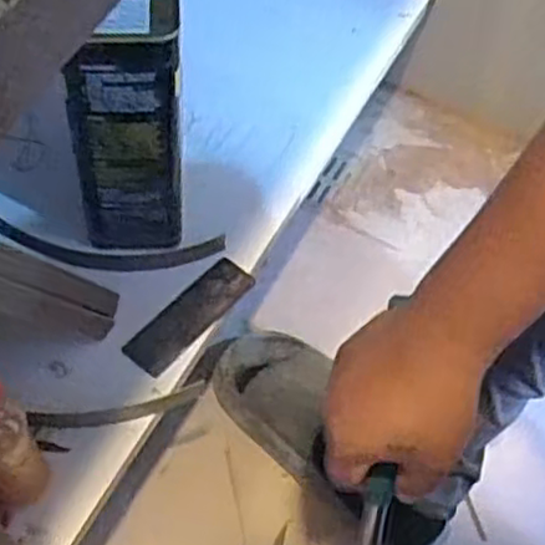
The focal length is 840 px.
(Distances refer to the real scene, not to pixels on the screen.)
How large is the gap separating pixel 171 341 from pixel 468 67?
1.860ft

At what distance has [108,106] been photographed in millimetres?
633

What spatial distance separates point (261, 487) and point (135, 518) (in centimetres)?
13.4

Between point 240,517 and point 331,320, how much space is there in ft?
0.813

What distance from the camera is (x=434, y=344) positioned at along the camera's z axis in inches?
17.79

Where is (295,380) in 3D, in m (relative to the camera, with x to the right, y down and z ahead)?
(0.022, 0.109, 0.825)

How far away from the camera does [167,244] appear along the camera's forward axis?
2.527ft

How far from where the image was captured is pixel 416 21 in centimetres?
99.2

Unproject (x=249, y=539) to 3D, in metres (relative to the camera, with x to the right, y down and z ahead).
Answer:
(-0.023, 0.269, 0.814)

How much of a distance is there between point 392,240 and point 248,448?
0.324m

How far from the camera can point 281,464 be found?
33.45 inches

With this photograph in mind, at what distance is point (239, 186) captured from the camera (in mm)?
824

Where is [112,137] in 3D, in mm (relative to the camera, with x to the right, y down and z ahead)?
(-126, -103, 663)

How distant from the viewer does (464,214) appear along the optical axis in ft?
3.486

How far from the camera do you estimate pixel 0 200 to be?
2.553ft

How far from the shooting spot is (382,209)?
105.3 cm

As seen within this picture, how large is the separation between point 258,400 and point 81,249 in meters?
0.227
